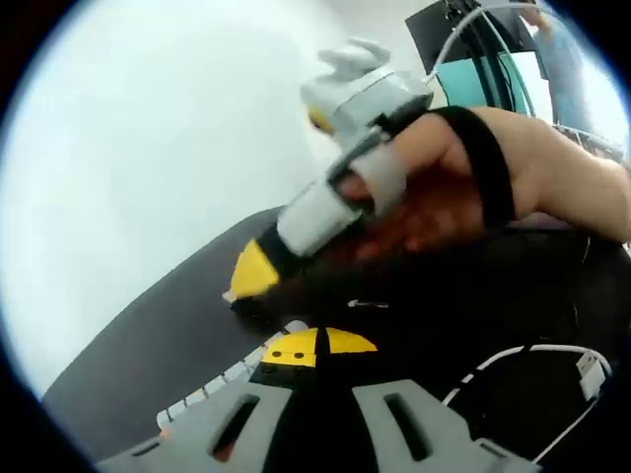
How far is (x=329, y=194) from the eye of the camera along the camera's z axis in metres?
0.09

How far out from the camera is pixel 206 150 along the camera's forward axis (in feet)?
1.32

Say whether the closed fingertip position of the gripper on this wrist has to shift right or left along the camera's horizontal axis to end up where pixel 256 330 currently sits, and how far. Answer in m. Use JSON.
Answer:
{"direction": "left", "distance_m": 0.044}

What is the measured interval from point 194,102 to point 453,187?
54.0cm

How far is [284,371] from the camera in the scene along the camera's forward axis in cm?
6.4

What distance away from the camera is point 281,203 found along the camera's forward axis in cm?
62.1

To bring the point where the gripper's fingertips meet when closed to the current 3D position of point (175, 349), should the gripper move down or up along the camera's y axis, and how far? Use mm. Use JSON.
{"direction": "down", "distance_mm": 48}

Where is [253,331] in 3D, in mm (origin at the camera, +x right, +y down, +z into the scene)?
(-49, 70, 137)

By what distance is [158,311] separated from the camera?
19.5 cm

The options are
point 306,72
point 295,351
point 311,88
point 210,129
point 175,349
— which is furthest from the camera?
point 306,72

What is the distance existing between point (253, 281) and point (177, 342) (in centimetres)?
11.6

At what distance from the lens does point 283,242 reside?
107 millimetres

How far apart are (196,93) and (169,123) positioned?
0.12m

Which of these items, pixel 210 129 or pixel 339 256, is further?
pixel 210 129

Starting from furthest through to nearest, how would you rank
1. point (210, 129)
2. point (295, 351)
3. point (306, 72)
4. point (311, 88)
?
1. point (306, 72)
2. point (210, 129)
3. point (311, 88)
4. point (295, 351)

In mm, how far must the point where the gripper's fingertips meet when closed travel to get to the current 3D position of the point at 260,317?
52

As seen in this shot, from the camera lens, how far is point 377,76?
0.08 meters

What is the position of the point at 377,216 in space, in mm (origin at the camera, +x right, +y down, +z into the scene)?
(27, -10, 96)

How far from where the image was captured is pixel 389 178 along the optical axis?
86mm

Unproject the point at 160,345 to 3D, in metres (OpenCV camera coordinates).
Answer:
(-0.155, 0.105, 0.136)

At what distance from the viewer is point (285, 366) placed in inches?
2.70

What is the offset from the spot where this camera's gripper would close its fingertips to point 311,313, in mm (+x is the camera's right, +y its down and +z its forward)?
(-4, 4, 17)

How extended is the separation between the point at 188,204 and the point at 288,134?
1.415 feet

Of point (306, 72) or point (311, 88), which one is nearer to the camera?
point (311, 88)

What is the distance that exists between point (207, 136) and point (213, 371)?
480 millimetres

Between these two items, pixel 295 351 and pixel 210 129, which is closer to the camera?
pixel 295 351

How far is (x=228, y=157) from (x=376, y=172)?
479 mm
